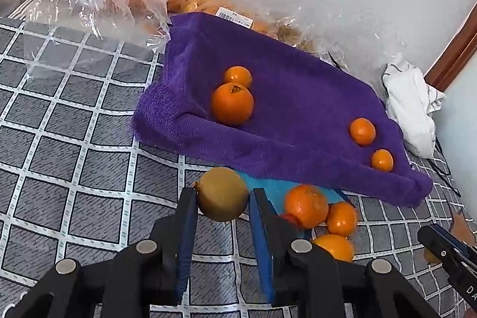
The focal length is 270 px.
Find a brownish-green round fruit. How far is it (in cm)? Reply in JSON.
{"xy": [222, 191], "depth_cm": 11.6}
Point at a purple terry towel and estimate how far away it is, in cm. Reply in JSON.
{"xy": [295, 137], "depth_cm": 29.8}
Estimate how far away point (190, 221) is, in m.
0.096
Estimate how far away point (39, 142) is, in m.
0.176
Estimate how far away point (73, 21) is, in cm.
25.4
